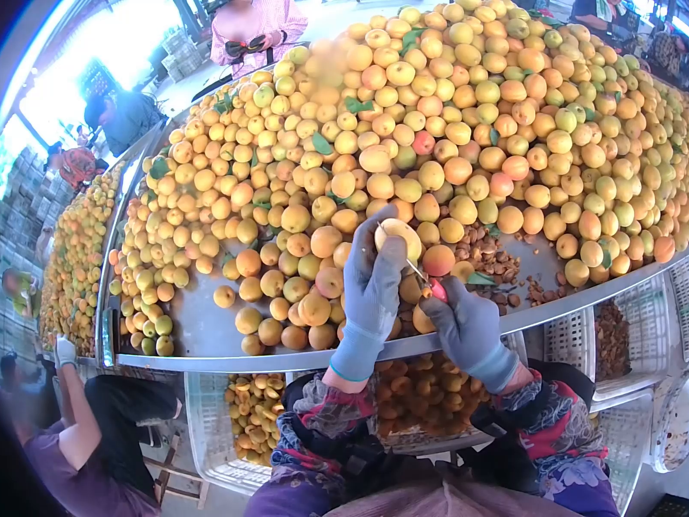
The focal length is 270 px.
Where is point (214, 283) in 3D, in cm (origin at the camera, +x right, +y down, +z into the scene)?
(-28.4, 5.2, 52.7)

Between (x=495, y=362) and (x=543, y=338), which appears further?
(x=543, y=338)

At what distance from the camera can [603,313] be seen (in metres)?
0.541

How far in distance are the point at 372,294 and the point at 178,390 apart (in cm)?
105.5

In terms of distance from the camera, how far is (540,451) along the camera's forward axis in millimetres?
188

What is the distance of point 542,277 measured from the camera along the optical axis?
1.173 ft

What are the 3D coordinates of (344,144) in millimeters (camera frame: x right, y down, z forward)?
(-5, -206, 448)

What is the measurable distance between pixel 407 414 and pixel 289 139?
2.133 ft

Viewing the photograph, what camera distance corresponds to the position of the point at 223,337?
1.547 ft

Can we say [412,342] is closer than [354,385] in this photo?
No

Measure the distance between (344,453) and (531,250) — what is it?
1.420ft

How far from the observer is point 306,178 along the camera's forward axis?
0.453 meters

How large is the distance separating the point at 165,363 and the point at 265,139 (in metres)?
0.505

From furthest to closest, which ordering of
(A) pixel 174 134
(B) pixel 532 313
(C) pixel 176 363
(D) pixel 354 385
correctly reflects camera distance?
(A) pixel 174 134 > (C) pixel 176 363 > (B) pixel 532 313 > (D) pixel 354 385

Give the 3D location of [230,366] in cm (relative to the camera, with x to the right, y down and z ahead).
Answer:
(-19.7, 17.8, 39.0)

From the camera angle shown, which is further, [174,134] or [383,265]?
[174,134]

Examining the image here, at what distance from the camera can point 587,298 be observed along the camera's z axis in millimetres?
275

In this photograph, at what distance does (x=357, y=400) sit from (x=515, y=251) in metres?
0.353

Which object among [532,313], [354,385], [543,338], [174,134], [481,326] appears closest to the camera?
[481,326]

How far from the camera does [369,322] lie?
238 millimetres

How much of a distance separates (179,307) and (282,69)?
56.2cm

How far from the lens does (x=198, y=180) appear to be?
0.525 metres

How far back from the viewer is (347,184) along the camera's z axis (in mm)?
415
